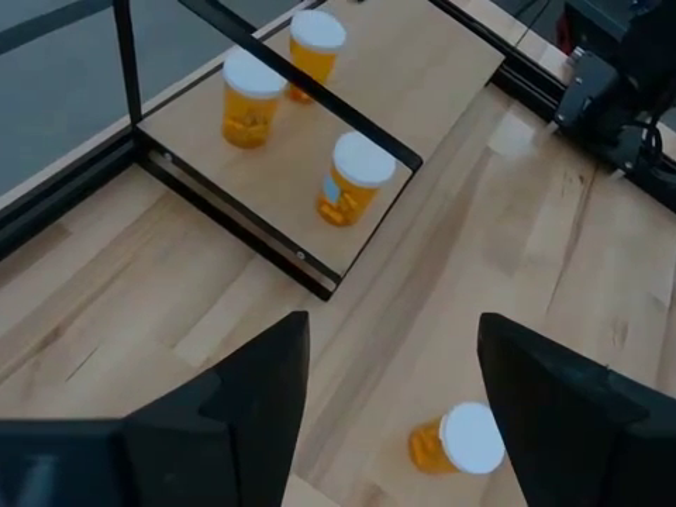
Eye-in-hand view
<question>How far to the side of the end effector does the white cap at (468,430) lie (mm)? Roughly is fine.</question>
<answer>Should be 60 mm right.</answer>
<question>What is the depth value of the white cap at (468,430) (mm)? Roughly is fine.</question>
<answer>Somewhere near 299 mm.</answer>
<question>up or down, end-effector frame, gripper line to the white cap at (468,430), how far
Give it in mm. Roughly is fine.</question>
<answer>153 mm down in the wrist view.</answer>
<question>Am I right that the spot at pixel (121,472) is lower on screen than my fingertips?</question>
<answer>Yes.</answer>
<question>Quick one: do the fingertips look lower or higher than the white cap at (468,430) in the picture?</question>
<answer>In the picture, the fingertips appear higher than the white cap at (468,430).</answer>
